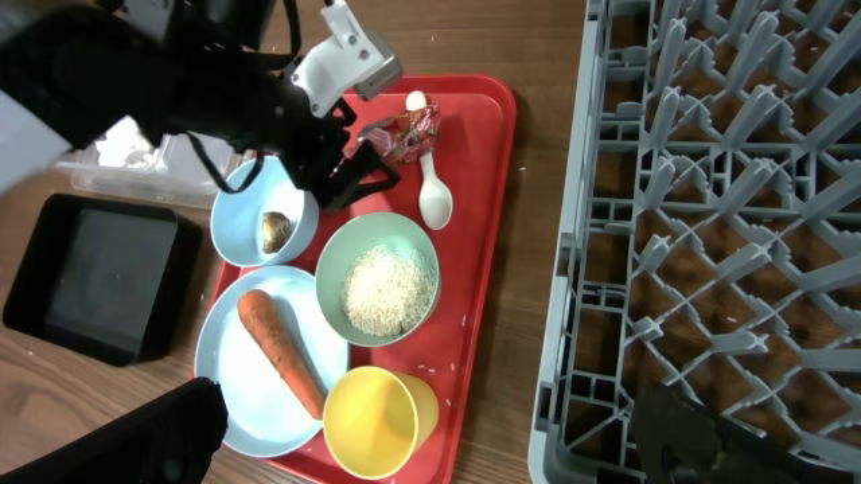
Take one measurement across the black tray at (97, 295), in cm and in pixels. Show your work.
Actual span ≈ 19.5 cm
Edge pixels: (78, 352), (130, 203)
Span in the image = √((130 − 78)² + (352 − 203)²) = 158 px
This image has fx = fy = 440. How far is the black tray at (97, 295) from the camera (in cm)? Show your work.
Distance from the camera = focal length × actual span ÷ span in the image = 440 × 19.5 ÷ 158 = 54.3 cm
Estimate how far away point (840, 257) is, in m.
0.30
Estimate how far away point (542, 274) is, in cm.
37.9
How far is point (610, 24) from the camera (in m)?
0.37
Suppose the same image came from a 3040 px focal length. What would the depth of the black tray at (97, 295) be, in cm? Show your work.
Distance from the camera = focal length × actual span ÷ span in the image = 3040 × 19.5 ÷ 158 = 375.2 cm
